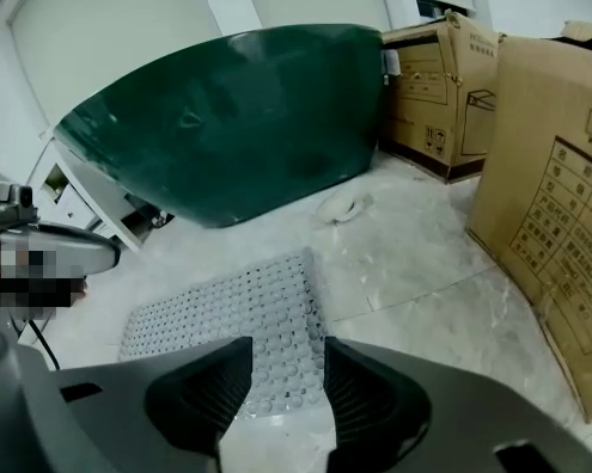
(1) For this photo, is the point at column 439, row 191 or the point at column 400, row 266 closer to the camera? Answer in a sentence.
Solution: When the point at column 439, row 191 and the point at column 400, row 266 are compared by distance to the camera, the closer is the point at column 400, row 266.
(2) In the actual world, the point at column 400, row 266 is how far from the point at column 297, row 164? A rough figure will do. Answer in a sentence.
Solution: The vector from the point at column 400, row 266 to the point at column 297, row 164 has a length of 42 centimetres.
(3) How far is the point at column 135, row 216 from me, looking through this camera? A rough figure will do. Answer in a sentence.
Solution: Along the camera's viewing axis, the point at column 135, row 216 is 108 centimetres out.
